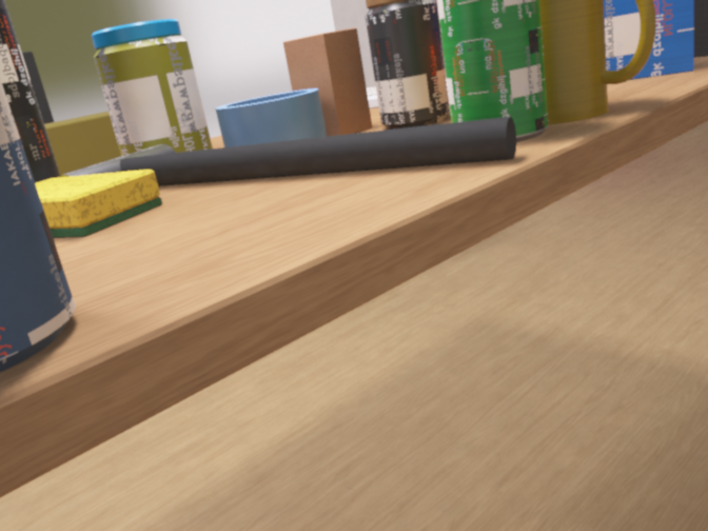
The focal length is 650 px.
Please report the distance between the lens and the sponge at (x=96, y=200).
Approx. 39.4 centimeters.
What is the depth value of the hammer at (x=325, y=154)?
Approx. 42.9 centimeters.
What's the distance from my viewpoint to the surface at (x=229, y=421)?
Approx. 136.3 centimeters.
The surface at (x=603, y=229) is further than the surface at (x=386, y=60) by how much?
Approx. 153.9 centimeters.
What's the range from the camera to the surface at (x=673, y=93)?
Approx. 52.1 centimeters.
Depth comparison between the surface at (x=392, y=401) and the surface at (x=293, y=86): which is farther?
The surface at (x=392, y=401).
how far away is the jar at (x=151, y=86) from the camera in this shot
Approx. 56.8 centimeters.
